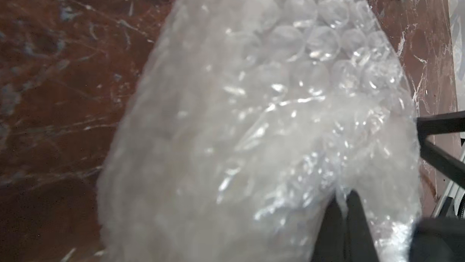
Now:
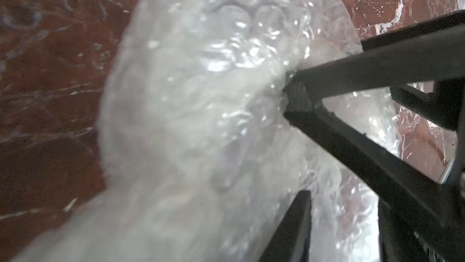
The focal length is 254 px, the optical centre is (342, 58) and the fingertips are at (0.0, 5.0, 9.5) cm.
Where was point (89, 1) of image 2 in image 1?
[115, 29]
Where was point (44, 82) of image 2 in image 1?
[58, 116]
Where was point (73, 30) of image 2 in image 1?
[95, 60]
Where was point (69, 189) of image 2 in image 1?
[69, 238]
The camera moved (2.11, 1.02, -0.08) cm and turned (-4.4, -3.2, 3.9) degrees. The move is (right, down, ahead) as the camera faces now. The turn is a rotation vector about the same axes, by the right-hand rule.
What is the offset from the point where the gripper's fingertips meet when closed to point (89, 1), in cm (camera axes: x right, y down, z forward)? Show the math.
In image 1: (115, 29)
Lens distortion: small
Corrected for the turn = (115, 29) rotated by (4.4, 3.2, -3.9) degrees = (135, 25)
Disparity in x = 135 - 89 = 46 px
Pixels from centre = 135 - 342 = -207 px
Depth = (focal length * move right - pixels from centre * move ahead) / disparity = (254 * 2.11 - (-207) * (-0.08)) / 46 = (535.94 - 16.56) / 46 = 519.38 / 46 = 11.3 cm
Right of the camera = (x - centre x) * depth / focal length = (89 - 342) * 11.3 / 254 = -11.3 cm
Down from the camera = (y - centre y) * depth / focal length = (1 - 58) * 11.3 / 254 = -2.5 cm
Offset = (right, down, depth) - fingertips = (-11.3, -2.5, 11.3) - (0.0, 5.0, 9.5) = (-11.3, -7.5, 1.8) cm
Between the fingers? no
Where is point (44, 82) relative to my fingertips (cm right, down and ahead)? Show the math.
In image 1: (58, 116)
Lens distortion: small
Corrected for the turn = (58, 116) rotated by (4.4, 3.2, -3.9) degrees = (96, 110)
Disparity in x = 96 - 44 = 52 px
Pixels from centre = 96 - 342 = -246 px
Depth = (focal length * move right - pixels from centre * move ahead) / disparity = (254 * 2.11 - (-246) * (-0.08)) / 52 = (535.94 - 19.68) / 52 = 516.26 / 52 = 9.9 cm
Right of the camera = (x - centre x) * depth / focal length = (44 - 342) * 9.9 / 254 = -11.6 cm
Down from the camera = (y - centre y) * depth / focal length = (82 - 58) * 9.9 / 254 = 0.9 cm
Offset = (right, down, depth) - fingertips = (-11.6, 0.9, 9.9) - (0.0, 5.0, 9.5) = (-11.6, -4.1, 0.4) cm
Between the fingers? no
